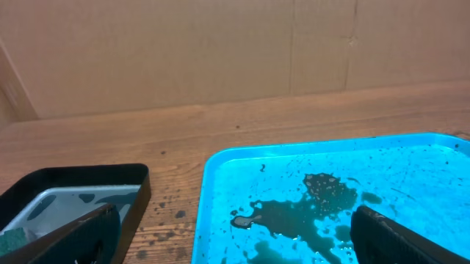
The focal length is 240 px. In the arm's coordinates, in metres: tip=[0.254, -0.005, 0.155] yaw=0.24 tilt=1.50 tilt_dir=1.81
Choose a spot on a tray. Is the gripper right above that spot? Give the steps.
Tray: pixel (400, 173)
Where the gripper would land: below the image
Gap right in the image ≈ 0.225 m
Gap up in the image ≈ 0.195 m
Image right, in the arm's axes = (cos(yaw), sin(yaw)) = (cos(0.24), sin(0.24)) = (0.971, 0.238)
Image up, in the arm's axes = (-sin(yaw), cos(yaw)) = (-0.238, 0.971)
Move = gap right × image right + gap up × image up = 0.225 × (0.971, 0.238) + 0.195 × (-0.238, 0.971) = (0.172, 0.243) m
Goal = tip + move = (0.254, -0.005) + (0.172, 0.243) = (0.426, 0.238) m
Length of the move = √(0.172² + 0.243²) = 0.298 m
Lined up (within 0.02 m)? 0.298 ≥ 0.02, so no
